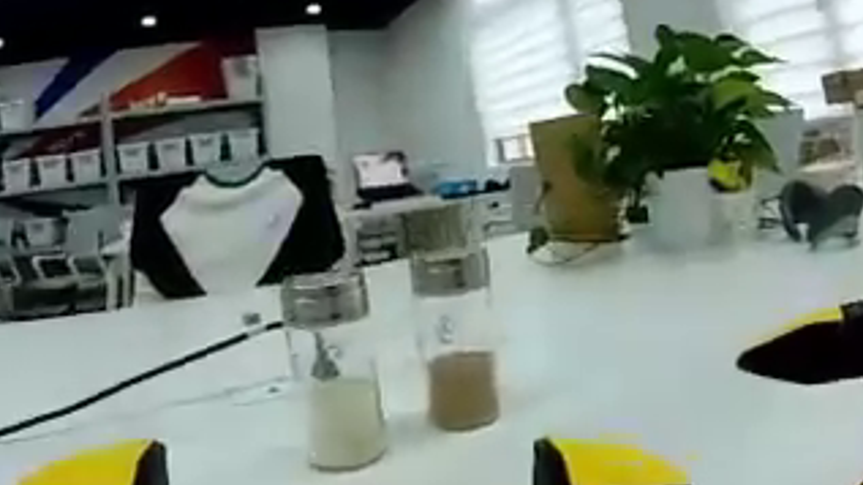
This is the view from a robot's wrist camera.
After rotating the frame by 180°, which direction from the potted plant seen at (x=679, y=110), right or left, would you look to find the seasoning bottle seen at (x=328, y=301)? Right
After turning this image a quarter turn clockwise, is the seasoning bottle seen at (x=328, y=301) above or below the potted plant seen at (x=679, y=110)? Above
With only the camera's flash lighting them and equally reflective surfaces, which should I tell someone will look dimmer, the seasoning bottle seen at (x=328, y=301) or the potted plant seen at (x=679, y=110)? The potted plant
In a re-render with exponential distance fog, which would show stronger contrast, the seasoning bottle seen at (x=328, y=301) or the potted plant seen at (x=679, y=110)? The seasoning bottle
